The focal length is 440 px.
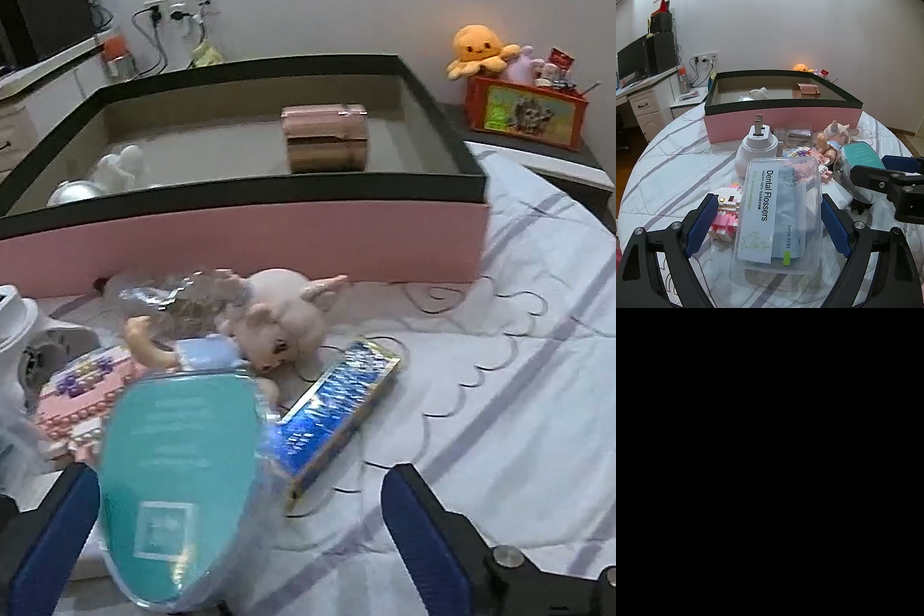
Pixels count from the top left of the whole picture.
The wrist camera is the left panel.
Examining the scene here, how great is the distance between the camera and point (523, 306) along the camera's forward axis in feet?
0.646

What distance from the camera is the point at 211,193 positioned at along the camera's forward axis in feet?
0.599

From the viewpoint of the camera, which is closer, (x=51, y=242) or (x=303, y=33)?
(x=51, y=242)

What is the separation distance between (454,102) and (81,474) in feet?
4.578

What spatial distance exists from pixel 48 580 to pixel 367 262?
17.8cm

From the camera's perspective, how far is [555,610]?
0.056 meters

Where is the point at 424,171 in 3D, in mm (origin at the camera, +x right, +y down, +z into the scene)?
(80, -93, 280)

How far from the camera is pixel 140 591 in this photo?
0.271ft

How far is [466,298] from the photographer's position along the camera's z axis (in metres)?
0.202

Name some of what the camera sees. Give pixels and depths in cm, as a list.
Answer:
- teal oval case (176, 473): 10.4 cm
- blue foil pack (340, 409): 15.3 cm
- copper-coloured can (326, 139): 25.8 cm
- doll (282, 324): 15.8 cm

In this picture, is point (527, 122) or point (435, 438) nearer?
point (435, 438)

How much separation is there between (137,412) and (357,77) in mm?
340

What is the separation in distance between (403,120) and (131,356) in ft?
0.950

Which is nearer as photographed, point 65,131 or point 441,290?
point 441,290

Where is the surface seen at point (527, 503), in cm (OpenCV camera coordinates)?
(8.1, 6.6, 13.2)

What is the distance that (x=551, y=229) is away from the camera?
238 millimetres

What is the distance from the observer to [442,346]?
7.25 inches

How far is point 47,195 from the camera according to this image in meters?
0.270
